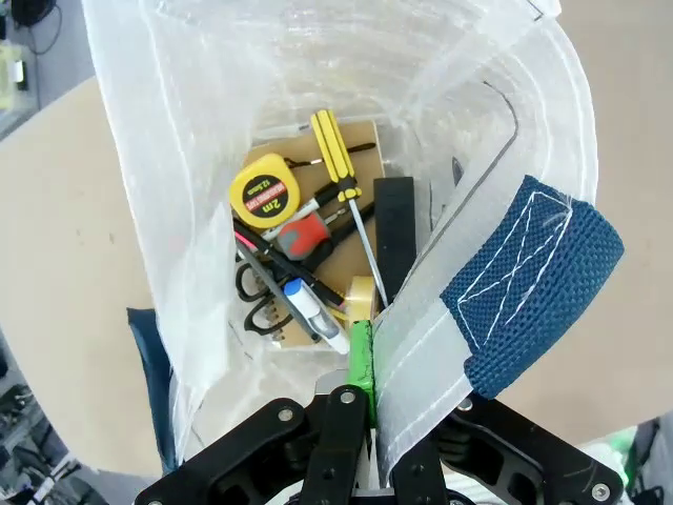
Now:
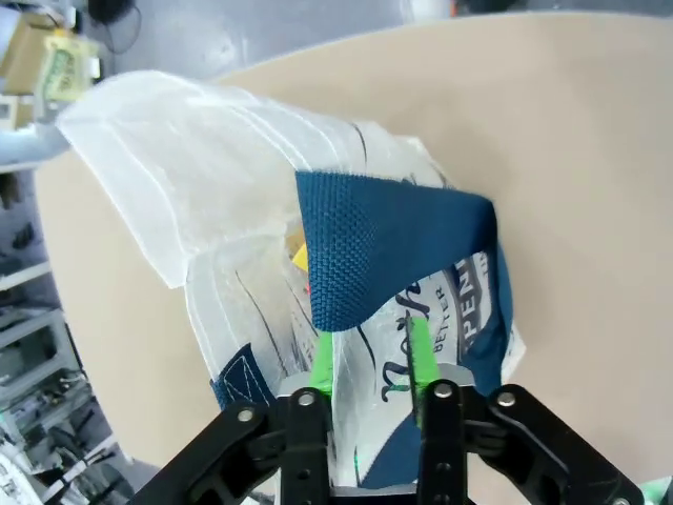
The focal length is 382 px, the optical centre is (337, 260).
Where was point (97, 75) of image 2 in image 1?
[20, 78]
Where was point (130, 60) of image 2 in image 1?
[53, 59]
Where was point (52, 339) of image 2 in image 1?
[3, 356]
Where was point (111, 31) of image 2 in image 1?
[34, 32]
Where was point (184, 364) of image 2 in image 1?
[115, 362]
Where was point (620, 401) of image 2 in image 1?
[572, 356]
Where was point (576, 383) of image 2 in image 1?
hidden
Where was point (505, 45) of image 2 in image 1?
out of view
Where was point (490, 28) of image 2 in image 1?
out of view
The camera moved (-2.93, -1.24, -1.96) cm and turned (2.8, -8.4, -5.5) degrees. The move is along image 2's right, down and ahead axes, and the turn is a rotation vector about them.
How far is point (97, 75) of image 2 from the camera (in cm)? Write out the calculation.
Same point in image 1: (20, 78)
Lens distortion: too large to triangulate
Estimated depth ≈ 142.9 cm
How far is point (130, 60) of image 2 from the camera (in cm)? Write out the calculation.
Same point in image 1: (53, 59)
Lens distortion: too large to triangulate
Estimated depth ≈ 138.9 cm
